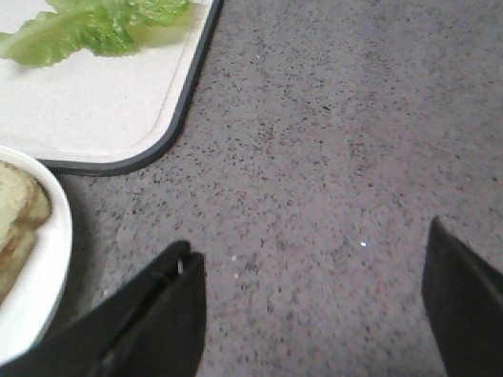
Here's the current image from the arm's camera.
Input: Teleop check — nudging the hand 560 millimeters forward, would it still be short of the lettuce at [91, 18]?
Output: No
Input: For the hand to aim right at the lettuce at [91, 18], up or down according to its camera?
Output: Up
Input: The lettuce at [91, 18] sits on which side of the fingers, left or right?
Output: Left
